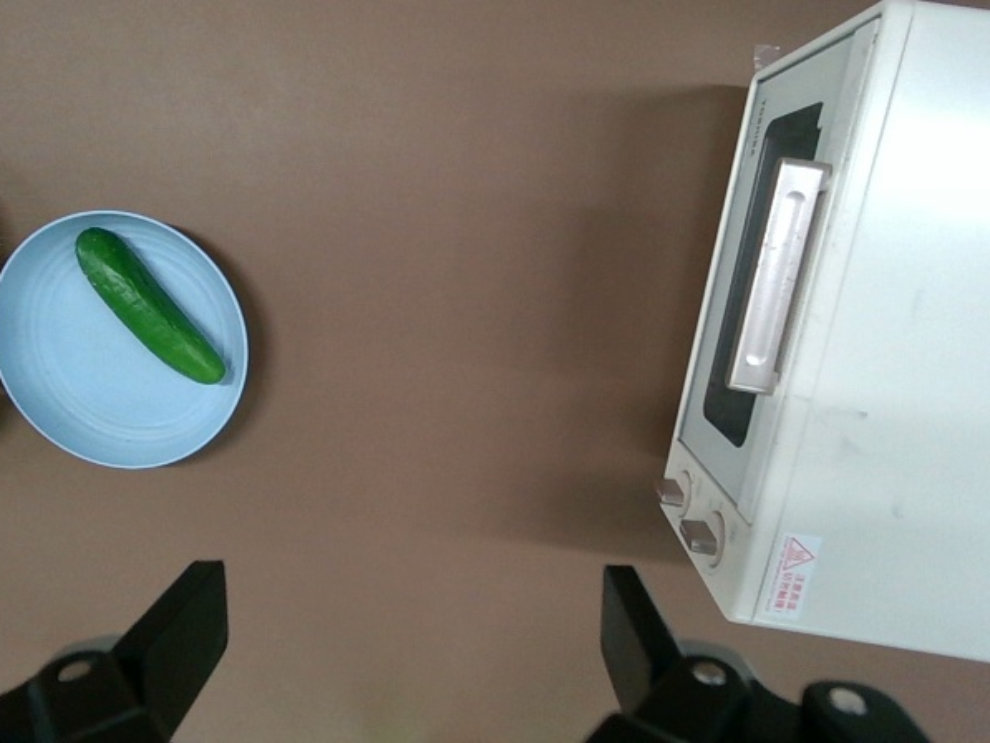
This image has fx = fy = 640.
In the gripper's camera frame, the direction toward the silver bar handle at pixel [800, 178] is up.
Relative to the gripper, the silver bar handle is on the right.
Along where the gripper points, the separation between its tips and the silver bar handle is 213 mm.
